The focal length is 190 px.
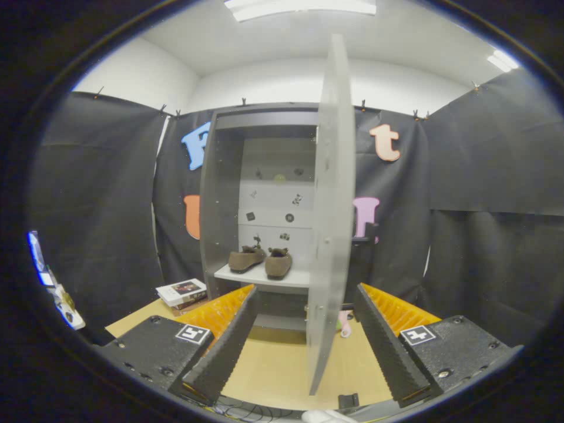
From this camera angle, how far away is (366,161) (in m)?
1.00

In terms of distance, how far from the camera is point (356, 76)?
103.2cm

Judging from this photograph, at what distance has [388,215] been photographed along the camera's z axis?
99.2 cm

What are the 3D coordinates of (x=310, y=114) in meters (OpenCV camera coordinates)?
(0.080, -0.350, 0.518)

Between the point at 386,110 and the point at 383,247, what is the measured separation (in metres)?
1.06

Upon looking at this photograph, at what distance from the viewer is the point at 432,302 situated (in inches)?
29.85

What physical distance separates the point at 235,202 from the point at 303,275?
44.9cm

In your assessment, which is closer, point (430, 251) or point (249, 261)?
point (249, 261)

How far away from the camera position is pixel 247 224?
0.84m

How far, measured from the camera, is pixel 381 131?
98.4 centimetres

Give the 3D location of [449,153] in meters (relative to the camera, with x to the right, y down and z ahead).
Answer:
(0.956, -0.406, 0.714)

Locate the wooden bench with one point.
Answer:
(276, 363)

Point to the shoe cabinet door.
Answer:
(332, 211)

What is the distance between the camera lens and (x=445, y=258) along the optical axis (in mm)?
761

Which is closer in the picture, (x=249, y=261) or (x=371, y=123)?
(x=249, y=261)

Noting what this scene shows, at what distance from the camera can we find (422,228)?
3.091ft

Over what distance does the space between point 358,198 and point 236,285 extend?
2.738ft

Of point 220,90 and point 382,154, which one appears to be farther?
point 220,90

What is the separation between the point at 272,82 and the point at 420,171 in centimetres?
132.0
